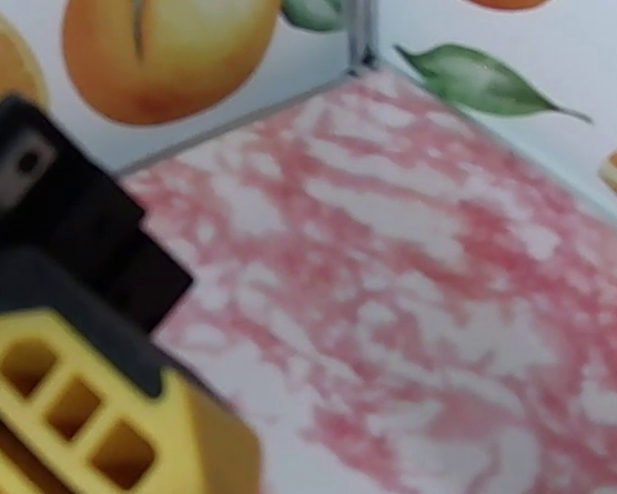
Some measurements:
Question: Give me the range from the camera to the point at (132,221).
Answer: 0.170 meters

Question: State how much farther from the camera the point at (525,481) is than the point at (21,463).
Answer: 0.389 meters

Question: Measure how far the point at (432,113) and the point at (525,481) are from each other.
Answer: 0.466 meters

Question: From the camera's viewpoint, is the point at (432,113) closer in than the point at (412,231)? Answer yes or no.
Answer: no

Question: Tell me the distance from the viewpoint to the point at (58,114).
Answer: 0.788 meters

Question: Check: the point at (569,183) nearer than 1.4 meters to camera? Answer yes or no.
Answer: yes

